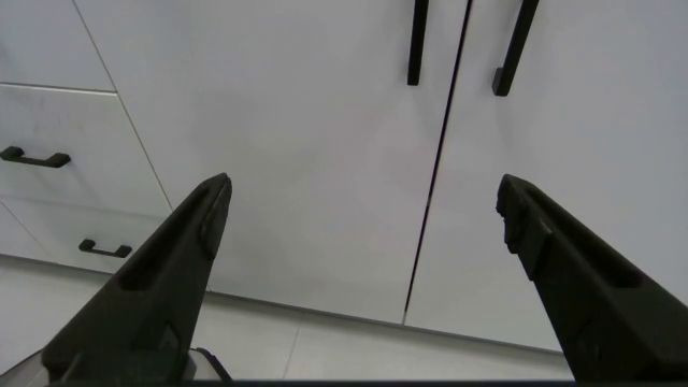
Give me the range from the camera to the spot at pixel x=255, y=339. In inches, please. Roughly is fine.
It's about 30 in away.
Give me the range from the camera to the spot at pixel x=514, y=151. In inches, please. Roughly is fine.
It's about 15 in away.
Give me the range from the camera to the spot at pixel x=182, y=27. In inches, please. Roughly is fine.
It's about 14 in away.
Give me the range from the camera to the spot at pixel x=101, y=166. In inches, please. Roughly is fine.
It's about 21 in away.
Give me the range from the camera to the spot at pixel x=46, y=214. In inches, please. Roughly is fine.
It's about 26 in away.
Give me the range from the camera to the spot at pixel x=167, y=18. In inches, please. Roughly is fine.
It's about 14 in away.
